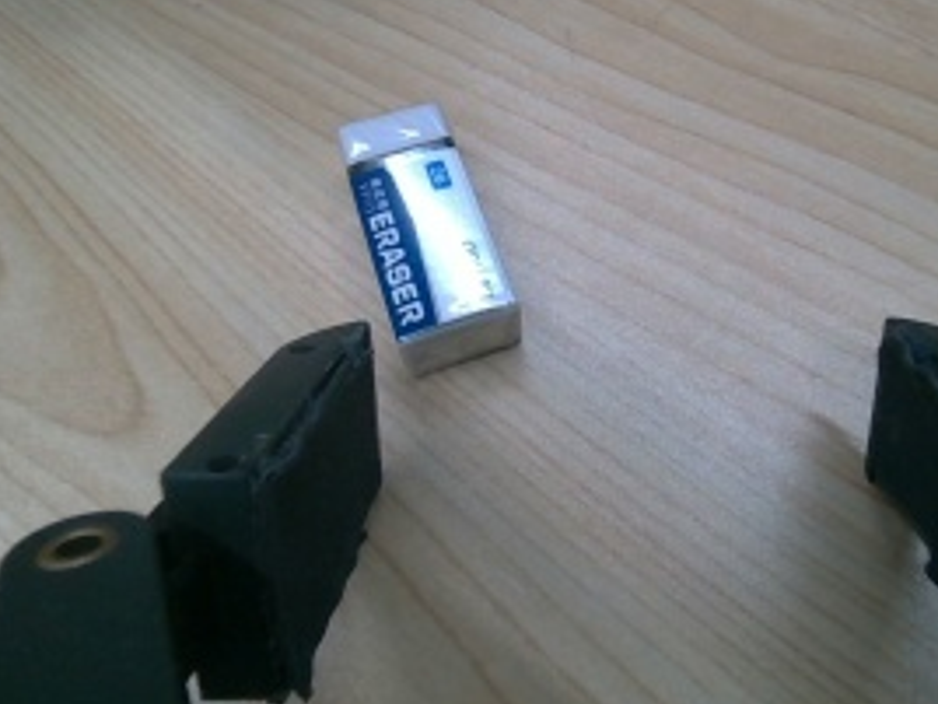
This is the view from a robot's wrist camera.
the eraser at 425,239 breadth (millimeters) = 17
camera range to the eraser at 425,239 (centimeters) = 10.8
